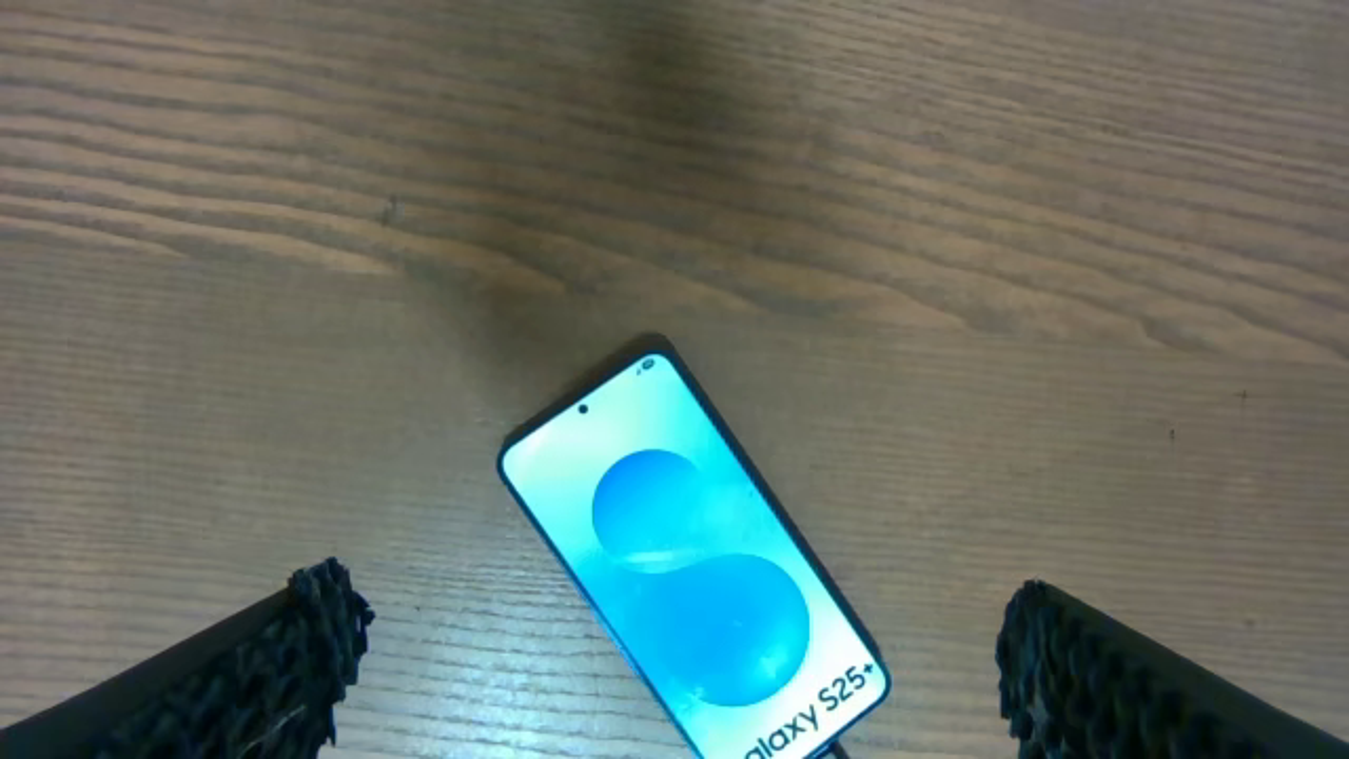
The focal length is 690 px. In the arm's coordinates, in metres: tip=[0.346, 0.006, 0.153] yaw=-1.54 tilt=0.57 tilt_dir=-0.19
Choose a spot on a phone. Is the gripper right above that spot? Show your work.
Phone: pixel (629, 475)
Where the gripper would land: (619, 515)
Offset right in the image ~ 0.003 m
Offset up in the image ~ 0.014 m
Image right, in the arm's axes = (cos(yaw), sin(yaw)) = (cos(-1.54), sin(-1.54)) = (0.031, -1.000)
Image up, in the arm's axes = (-sin(yaw), cos(yaw)) = (1.000, 0.031)
Move = offset right * image right + offset up * image up = 0.003 * (0.031, -1.000) + 0.014 * (1.000, 0.031) = (0.014, -0.003) m
Target = tip + move = (0.346, 0.006) + (0.014, -0.003) = (0.360, 0.003) m
Length of the move = sqrt(0.014**2 + (-0.003)**2) = 0.014 m
Lined up (within 0.02 m)? 0.014 < 0.02, so yes
